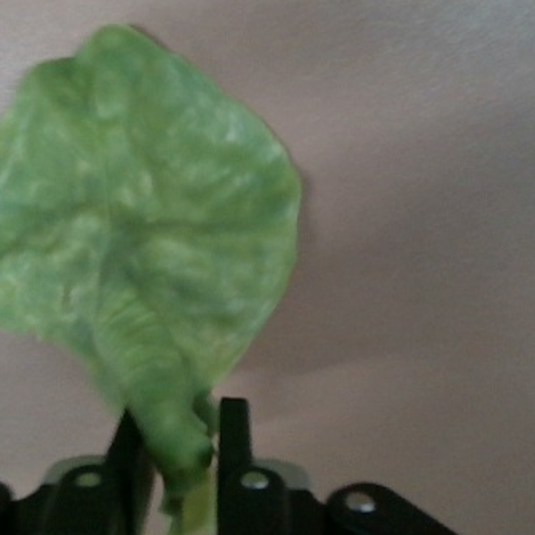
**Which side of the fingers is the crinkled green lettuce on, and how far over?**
My estimate is 1.4 cm to the left.

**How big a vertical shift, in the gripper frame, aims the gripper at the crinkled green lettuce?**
5.6 cm up relative to the gripper axis.

